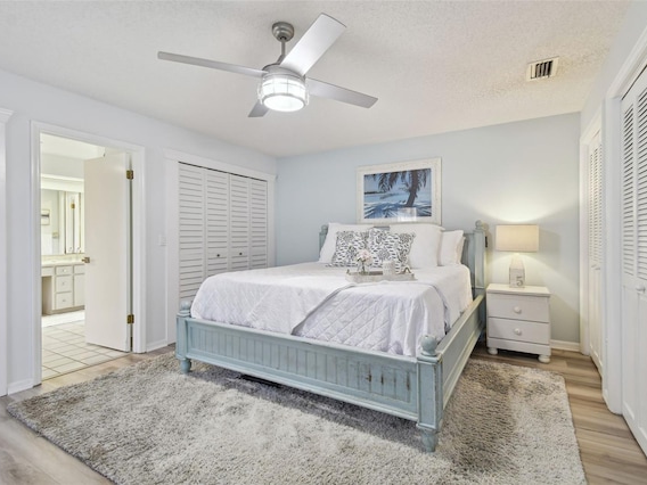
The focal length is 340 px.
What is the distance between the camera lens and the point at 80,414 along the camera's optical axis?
7.12 feet

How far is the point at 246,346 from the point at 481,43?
254 centimetres

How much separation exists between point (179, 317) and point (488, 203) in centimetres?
325

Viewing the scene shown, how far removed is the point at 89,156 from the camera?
17.5 feet

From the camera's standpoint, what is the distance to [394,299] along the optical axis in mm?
1923

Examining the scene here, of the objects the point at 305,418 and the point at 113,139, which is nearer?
the point at 305,418

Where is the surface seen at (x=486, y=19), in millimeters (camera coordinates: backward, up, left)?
(-1843, 1231, -906)

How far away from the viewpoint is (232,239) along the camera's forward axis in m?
4.42

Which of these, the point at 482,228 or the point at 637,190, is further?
the point at 482,228

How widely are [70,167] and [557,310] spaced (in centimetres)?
690

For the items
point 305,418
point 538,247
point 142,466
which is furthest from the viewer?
point 538,247

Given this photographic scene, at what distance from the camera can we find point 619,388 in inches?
78.8

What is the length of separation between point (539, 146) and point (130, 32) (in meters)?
3.58

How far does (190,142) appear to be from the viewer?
12.7 feet

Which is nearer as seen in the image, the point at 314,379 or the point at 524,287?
the point at 314,379

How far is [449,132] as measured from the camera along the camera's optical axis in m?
3.80

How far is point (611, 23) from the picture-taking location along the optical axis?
6.08ft

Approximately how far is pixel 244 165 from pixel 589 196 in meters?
3.85

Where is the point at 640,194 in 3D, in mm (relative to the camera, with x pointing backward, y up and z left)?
(-1644, 243, -1594)

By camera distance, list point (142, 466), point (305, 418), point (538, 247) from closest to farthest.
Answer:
point (142, 466) < point (305, 418) < point (538, 247)

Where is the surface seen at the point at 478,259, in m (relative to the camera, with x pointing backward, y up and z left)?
(-3.48, -0.17, -1.63)

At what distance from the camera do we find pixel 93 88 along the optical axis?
2.81 metres

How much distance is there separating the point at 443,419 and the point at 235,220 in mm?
3363
